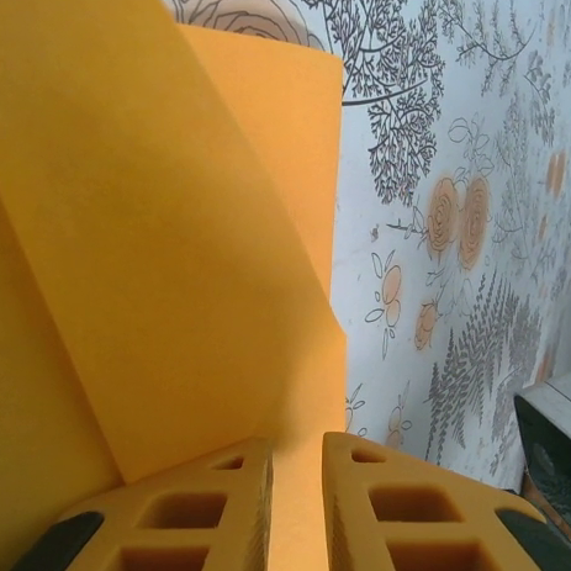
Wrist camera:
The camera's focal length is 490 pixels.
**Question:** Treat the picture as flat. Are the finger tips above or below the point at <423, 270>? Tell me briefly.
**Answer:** In the picture, the finger tips are below the point at <423, 270>.

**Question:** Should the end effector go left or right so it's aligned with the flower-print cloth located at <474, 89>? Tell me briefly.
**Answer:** Confirmed: right.

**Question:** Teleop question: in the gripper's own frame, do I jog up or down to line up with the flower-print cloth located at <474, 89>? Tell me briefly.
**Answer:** It's up.

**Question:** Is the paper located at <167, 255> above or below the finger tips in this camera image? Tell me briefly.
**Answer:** The paper located at <167, 255> appears above the finger tips in the camera image.

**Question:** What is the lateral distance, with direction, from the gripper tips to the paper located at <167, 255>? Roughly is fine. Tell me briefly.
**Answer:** About 2 centimetres to the left, I think.

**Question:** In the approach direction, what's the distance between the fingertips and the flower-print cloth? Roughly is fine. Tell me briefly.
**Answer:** 12 centimetres in the pointing direction.

